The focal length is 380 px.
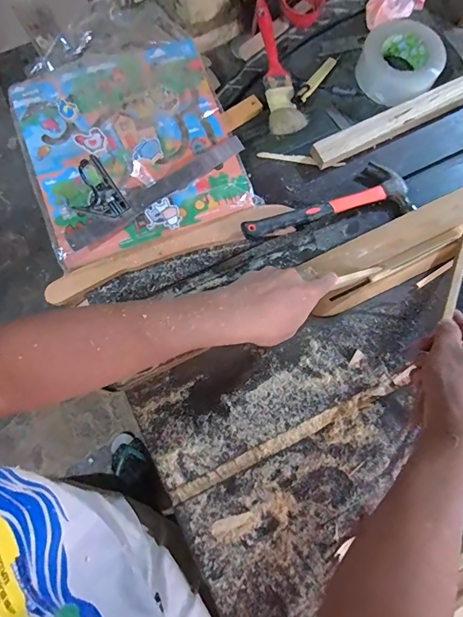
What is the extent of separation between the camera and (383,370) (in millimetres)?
552

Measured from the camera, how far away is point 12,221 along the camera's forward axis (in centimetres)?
153.9

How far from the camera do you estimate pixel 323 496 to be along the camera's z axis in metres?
0.52

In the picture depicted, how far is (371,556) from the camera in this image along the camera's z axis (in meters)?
0.33

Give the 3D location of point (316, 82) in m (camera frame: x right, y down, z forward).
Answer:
(0.143, -0.380, 0.633)

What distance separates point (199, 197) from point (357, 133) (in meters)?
0.27

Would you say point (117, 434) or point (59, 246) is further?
point (117, 434)

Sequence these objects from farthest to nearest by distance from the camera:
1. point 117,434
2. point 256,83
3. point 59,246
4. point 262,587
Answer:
point 117,434 > point 256,83 > point 59,246 > point 262,587

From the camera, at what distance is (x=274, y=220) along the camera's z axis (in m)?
0.56

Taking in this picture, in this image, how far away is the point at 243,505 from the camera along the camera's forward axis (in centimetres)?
51.4

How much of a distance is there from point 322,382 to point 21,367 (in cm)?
38.5

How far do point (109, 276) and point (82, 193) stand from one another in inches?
5.20

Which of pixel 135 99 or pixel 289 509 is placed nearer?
pixel 289 509

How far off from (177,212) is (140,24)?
0.33 meters

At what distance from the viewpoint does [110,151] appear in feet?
1.90

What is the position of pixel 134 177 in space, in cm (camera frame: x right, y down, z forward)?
(-14.6, -19.9, 57.6)

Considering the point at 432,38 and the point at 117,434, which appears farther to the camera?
the point at 117,434

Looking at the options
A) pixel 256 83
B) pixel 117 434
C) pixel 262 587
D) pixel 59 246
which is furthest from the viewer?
pixel 117 434

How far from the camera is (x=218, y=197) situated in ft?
1.91

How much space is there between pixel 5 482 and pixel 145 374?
23.4cm

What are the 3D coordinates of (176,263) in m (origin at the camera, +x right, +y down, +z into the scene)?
(-0.085, -0.069, 0.587)

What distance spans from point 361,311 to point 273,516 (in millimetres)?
310

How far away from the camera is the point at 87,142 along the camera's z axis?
0.57 m
